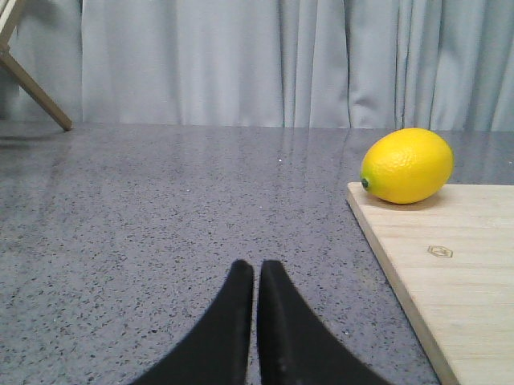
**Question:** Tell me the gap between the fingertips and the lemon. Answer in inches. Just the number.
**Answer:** 10.1

